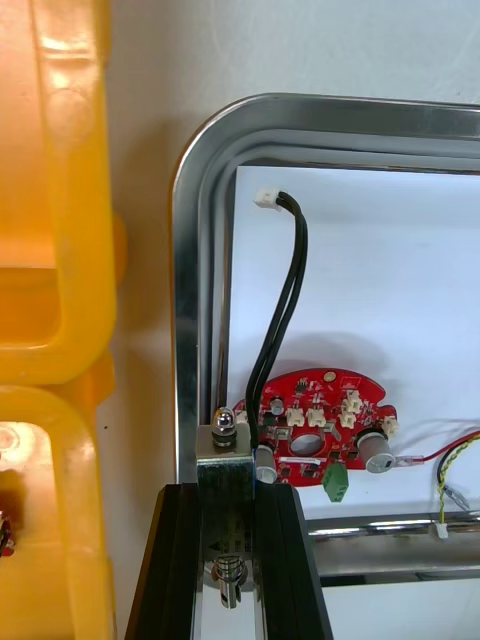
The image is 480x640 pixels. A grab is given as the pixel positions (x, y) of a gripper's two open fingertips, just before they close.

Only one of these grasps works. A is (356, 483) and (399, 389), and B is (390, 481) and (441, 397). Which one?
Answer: A

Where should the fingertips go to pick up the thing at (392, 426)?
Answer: [[343, 439], [402, 446]]

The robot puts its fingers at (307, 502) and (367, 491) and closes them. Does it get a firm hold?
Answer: No

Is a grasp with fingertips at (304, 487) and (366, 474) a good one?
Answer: Yes

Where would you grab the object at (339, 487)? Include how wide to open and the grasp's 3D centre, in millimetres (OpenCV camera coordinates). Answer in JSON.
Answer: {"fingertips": [[309, 475], [357, 481]], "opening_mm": 31, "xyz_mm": [60, 97, 226]}

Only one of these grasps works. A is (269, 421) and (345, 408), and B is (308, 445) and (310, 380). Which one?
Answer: B

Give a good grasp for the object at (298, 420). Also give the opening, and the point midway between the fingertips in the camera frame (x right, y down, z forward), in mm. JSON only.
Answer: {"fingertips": [[302, 435], [308, 393]], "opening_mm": 29, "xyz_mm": [39, 54, 202]}

